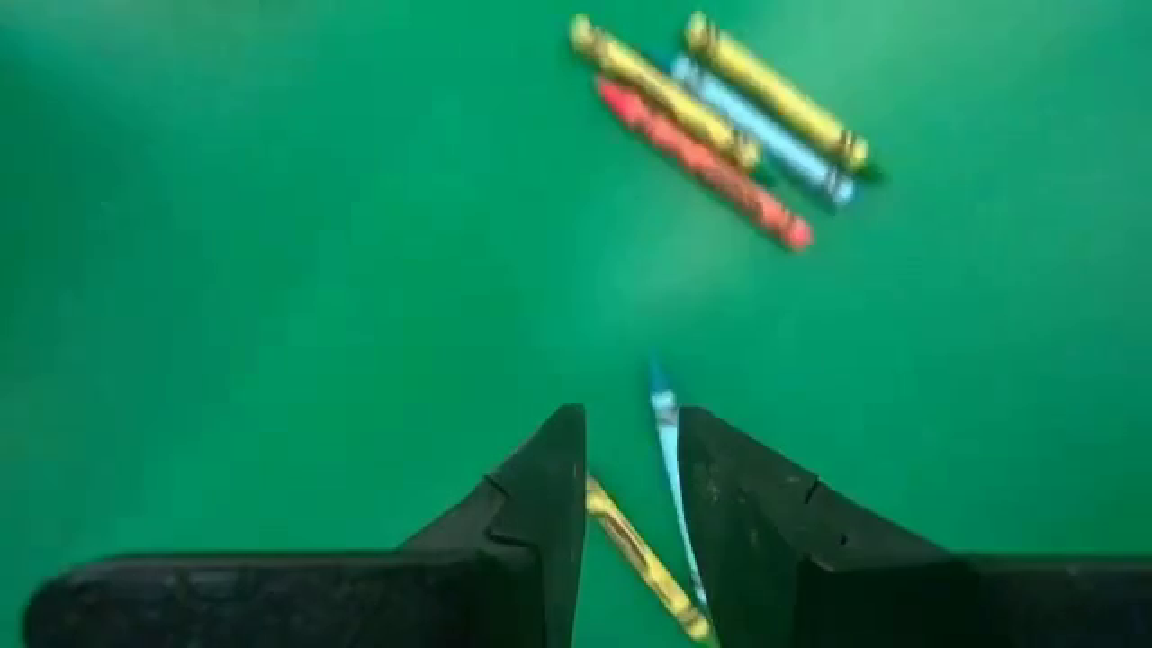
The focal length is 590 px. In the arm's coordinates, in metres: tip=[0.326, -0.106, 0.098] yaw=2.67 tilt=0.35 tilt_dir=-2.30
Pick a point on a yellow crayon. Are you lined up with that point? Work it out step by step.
Yellow crayon: pixel (634, 551)
Where the gripper would land: (584, 380)
Error right in the image ≈ 0.017 m
Error up in the image ≈ -0.061 m
Image right, in the arm's axes = (cos(yaw), sin(yaw)) = (cos(2.67), sin(2.67)) = (-0.891, 0.454)
Image up, in the arm's axes = (-sin(yaw), cos(yaw)) = (-0.454, -0.891)
Move = error right · image right + error up · image up = 0.017 · (-0.891, 0.454) + (-0.061) · (-0.454, -0.891) = (0.013, 0.062) m
Target = tip + move = (0.326, -0.106) + (0.013, 0.062) = (0.339, -0.044) m
Length of the move = √(0.013² + 0.062²) = 0.063 m
Lined up (within 0.02 m)? 0.063 ≥ 0.02, so no
